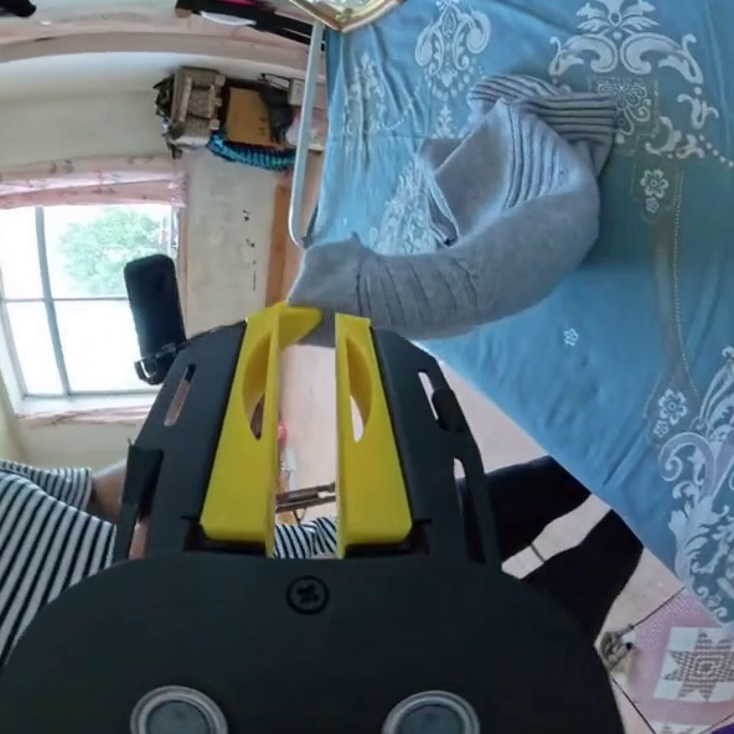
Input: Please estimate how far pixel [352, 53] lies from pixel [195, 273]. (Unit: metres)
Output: approx 3.140 metres
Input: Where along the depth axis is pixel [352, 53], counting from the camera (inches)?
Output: Roughly 38.0 inches.
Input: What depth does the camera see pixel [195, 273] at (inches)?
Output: It's about 136.1 inches away.
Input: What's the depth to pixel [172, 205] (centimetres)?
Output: Around 292.4 centimetres.
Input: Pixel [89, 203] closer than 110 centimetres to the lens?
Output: no
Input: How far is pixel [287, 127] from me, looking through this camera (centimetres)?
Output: Somewhere near 231.6 centimetres.
